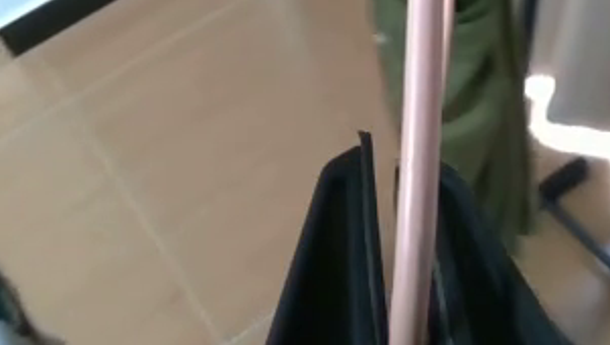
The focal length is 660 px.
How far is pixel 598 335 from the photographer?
39.52 inches

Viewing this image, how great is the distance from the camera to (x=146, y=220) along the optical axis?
141.1 cm

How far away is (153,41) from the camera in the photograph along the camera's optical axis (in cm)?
170.2

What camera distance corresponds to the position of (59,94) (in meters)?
1.70

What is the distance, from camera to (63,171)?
1552 millimetres

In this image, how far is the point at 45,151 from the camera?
1.61 metres

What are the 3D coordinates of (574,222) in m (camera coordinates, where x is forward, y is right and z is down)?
(1.113, 0.467, 0.086)

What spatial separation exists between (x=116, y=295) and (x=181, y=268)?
0.464 ft

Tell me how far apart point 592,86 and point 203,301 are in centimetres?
79.0

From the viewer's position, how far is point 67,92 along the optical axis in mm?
1694

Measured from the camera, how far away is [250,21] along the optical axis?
5.385 feet

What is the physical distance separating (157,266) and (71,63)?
69.3cm

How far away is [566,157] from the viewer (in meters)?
1.17

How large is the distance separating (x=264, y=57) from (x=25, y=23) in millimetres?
701

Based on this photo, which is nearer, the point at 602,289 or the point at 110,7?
the point at 602,289

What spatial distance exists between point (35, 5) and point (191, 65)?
51.3 centimetres

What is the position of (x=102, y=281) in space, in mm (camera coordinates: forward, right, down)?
(1356, -409, 221)

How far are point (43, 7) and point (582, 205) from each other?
1435mm

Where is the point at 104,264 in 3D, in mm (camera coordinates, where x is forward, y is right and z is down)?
(1379, -411, 191)

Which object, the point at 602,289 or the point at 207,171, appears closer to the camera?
the point at 602,289
